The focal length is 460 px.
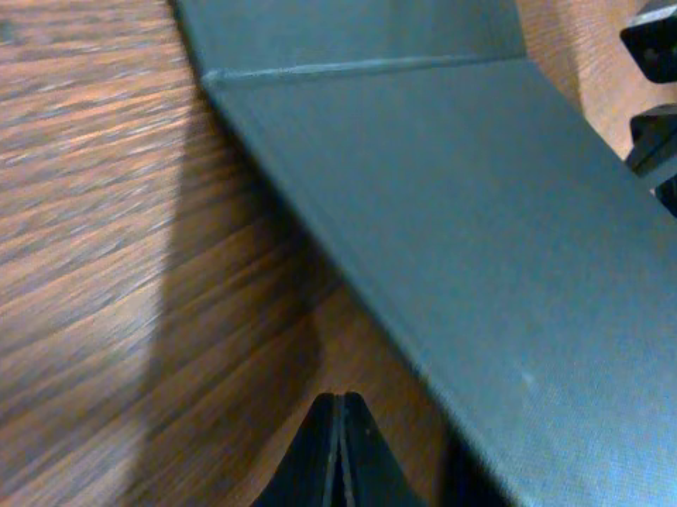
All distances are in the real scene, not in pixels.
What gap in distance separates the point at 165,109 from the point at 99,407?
58 mm

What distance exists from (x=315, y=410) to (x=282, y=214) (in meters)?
0.05

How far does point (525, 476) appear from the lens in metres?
0.08

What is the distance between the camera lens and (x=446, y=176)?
126 millimetres

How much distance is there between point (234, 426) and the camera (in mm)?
95

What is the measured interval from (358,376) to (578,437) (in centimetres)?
5.4

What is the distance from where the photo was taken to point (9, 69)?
7.4 cm

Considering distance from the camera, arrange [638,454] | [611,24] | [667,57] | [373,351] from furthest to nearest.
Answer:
[611,24] > [667,57] > [373,351] > [638,454]

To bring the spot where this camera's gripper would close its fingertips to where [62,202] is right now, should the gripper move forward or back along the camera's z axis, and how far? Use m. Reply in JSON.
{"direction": "back", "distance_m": 0.018}

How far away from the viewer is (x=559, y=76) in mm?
278

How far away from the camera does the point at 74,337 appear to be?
0.250 ft

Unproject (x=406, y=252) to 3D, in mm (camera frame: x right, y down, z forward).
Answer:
(15, 0, 100)

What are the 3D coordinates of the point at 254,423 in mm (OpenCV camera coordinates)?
(-18, 37, 99)

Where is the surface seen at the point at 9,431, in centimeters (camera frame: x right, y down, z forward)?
(-5.0, 2.7, 6.9)

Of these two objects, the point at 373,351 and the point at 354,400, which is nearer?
the point at 354,400

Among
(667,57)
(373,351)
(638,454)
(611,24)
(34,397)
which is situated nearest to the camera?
(34,397)

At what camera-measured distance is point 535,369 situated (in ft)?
0.33

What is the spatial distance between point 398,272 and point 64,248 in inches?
2.42

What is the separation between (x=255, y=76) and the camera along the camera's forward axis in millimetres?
105

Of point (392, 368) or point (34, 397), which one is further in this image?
point (392, 368)

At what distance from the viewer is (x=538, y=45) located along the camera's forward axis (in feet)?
0.84

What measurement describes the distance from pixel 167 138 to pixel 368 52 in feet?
0.24

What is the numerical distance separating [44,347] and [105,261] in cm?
1.7

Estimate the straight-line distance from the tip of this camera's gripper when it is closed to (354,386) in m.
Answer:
0.03

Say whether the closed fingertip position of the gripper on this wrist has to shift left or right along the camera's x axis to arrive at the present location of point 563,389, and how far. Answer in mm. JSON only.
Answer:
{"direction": "right", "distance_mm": 50}

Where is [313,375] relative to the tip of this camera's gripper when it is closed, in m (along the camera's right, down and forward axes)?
(-0.006, -0.004, 0.017)

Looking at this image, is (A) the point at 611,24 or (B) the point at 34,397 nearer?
(B) the point at 34,397
